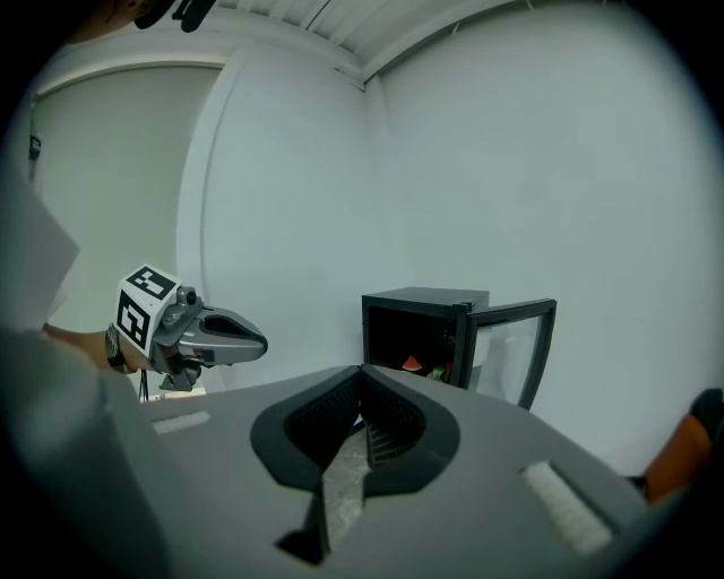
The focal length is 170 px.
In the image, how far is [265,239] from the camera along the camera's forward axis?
26.03 inches

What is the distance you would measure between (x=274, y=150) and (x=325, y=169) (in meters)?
0.278

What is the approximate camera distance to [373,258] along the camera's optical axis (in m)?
1.039

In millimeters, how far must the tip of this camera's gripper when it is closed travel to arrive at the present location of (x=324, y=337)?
797

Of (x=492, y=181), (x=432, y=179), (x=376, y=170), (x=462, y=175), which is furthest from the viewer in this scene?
(x=376, y=170)

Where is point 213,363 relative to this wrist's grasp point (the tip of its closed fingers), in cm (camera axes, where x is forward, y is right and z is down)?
(4.5, -16.7, 3.7)

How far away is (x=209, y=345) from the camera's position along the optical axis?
14.7cm

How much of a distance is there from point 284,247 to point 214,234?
0.296 metres

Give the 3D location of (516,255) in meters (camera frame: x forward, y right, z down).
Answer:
(0.572, 0.645, -0.130)

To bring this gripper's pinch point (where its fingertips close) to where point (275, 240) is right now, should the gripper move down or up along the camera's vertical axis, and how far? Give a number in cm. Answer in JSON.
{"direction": "up", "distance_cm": 25.2}

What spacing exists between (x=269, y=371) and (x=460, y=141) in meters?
1.458

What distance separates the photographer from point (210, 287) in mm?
536

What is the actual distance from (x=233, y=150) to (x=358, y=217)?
0.716m

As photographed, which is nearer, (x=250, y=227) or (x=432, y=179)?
(x=250, y=227)

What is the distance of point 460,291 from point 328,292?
630 millimetres

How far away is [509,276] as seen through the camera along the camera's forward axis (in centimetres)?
60.2

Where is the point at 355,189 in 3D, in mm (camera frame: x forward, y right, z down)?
(935, -41, -571)

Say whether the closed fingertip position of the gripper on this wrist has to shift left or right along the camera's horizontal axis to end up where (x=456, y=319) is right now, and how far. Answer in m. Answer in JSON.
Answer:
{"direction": "right", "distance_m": 0.245}

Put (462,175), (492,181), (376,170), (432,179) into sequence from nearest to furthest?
(492,181) < (462,175) < (432,179) < (376,170)

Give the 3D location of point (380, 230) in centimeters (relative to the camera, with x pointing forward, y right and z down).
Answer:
(103.7, 11.2, -34.9)

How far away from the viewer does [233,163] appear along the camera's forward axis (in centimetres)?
53.7

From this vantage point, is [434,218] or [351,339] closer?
[434,218]

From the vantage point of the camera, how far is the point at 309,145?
0.738 m

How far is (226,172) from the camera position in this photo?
1.728 feet

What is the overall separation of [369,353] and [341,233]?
0.615 meters

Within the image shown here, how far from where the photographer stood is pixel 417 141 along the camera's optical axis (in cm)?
80.4

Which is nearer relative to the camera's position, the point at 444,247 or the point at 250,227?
the point at 250,227
